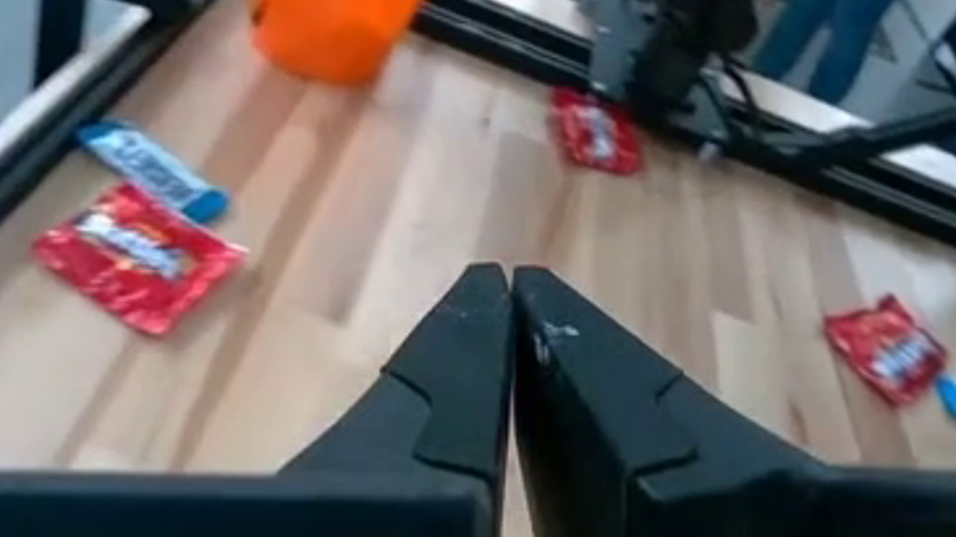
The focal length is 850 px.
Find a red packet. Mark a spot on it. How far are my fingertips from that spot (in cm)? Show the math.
Where the fingertips would meet: pixel (516, 310), depth ≈ 11.0 cm
Red packet: pixel (145, 260), depth ≈ 43.4 cm
Forward = object depth − fingertip depth = 43.4 − 11.0 = 32.4 cm
Right of the fingertips ≈ -16.0 cm
Down from the fingertips ≈ 3.2 cm
Total distance = √(forward² + right² + down²) = √(32.4² + (-16.0)² + 3.2²) = 36.3 cm
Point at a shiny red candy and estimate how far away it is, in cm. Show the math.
Pixel: (598, 137)
Edges: (551, 120), (640, 149)
Apparent span = √((640 − 551)² + (149 − 120)²) = 94 px
Physical span ≈ 7.6 cm
Depth = focal length × physical span ÷ apparent span = 850 × 7.6 ÷ 94 = 68.7 cm
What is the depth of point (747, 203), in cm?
68.5
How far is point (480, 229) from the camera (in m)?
0.554
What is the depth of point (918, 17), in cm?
377.1
